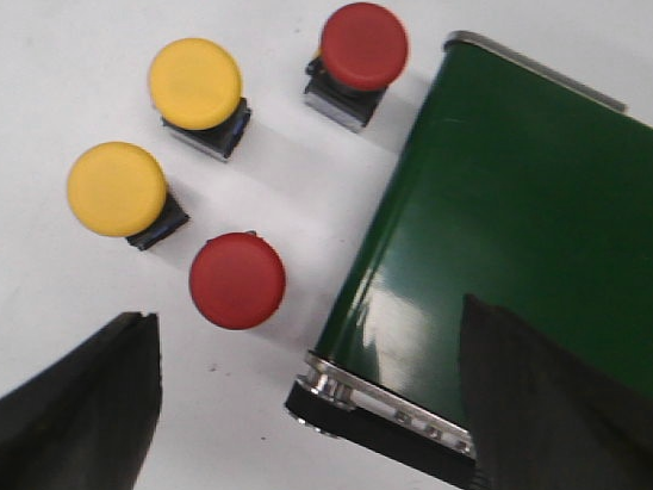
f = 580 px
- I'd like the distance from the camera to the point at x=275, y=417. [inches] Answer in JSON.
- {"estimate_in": 12}
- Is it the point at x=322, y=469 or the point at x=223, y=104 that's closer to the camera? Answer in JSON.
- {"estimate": "point at x=223, y=104"}
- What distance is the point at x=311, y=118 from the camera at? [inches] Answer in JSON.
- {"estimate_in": 12}
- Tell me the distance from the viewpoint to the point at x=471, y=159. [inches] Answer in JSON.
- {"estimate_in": 10}
